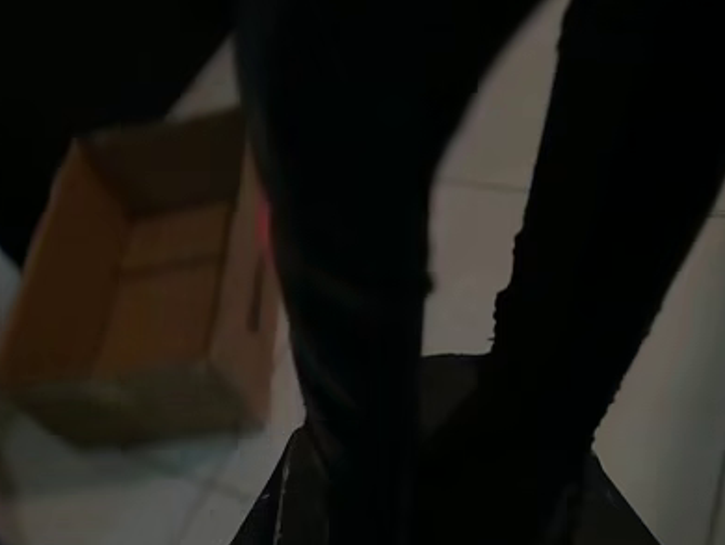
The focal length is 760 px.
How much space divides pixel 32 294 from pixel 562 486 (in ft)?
3.369

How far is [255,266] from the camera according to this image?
1014mm

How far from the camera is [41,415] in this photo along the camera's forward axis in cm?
92.5

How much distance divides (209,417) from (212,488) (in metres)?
0.089

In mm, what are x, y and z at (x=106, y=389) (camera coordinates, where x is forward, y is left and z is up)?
(875, 301, -138)

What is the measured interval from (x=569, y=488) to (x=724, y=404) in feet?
2.890

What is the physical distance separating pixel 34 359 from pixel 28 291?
92 mm

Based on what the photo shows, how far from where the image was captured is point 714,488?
2.629 ft

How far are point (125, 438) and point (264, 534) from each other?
0.975 meters

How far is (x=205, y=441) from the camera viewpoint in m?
0.979

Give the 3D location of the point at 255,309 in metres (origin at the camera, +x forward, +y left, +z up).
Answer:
(0.993, 0.143, -0.050)

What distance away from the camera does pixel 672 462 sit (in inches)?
32.57

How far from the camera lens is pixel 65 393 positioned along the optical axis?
2.896 ft

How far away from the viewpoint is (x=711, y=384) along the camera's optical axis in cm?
86.5

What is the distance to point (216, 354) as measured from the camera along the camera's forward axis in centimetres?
84.8

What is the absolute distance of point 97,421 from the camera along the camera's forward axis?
3.084 ft

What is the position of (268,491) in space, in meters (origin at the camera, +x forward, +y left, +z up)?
(0.080, 0.010, -0.024)

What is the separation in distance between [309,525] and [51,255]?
1.063 meters
